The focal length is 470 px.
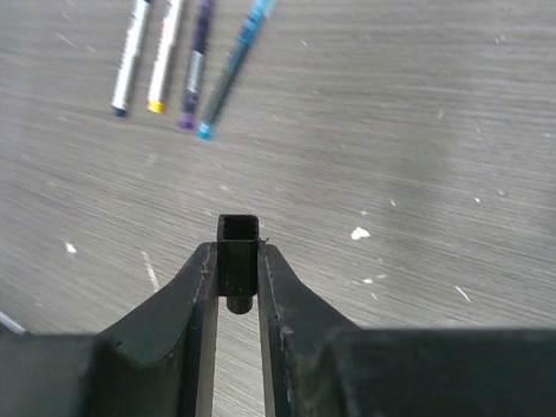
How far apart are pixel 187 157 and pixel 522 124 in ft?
0.73

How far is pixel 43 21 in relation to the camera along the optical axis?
0.46 metres

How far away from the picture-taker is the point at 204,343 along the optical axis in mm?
90

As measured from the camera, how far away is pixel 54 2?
0.45 m

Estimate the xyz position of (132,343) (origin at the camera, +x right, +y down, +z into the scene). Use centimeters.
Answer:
(-2.3, 2.1, 7.1)

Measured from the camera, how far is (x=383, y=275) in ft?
0.91

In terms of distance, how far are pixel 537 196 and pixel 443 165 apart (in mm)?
48

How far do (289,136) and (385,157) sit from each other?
6.6 centimetres

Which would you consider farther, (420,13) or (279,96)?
(279,96)

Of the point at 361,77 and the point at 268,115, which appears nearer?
the point at 361,77

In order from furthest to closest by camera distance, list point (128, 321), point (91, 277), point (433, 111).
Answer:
point (91, 277)
point (433, 111)
point (128, 321)

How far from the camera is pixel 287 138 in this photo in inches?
12.23

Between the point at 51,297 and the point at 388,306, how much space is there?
323mm

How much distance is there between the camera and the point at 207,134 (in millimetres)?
340

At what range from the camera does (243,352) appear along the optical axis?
32.3cm

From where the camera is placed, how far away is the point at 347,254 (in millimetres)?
288

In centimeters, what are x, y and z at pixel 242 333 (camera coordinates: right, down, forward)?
(-2.5, 8.7, 32.4)

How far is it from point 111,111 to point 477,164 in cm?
29.7

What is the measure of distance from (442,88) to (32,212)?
1.298 feet

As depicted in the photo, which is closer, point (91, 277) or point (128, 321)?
point (128, 321)

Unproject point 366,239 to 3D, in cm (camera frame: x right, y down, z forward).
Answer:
(5.2, 1.8, 28.3)

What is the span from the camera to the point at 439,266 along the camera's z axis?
0.861 feet

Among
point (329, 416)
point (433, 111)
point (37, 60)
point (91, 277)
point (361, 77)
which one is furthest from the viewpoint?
point (37, 60)
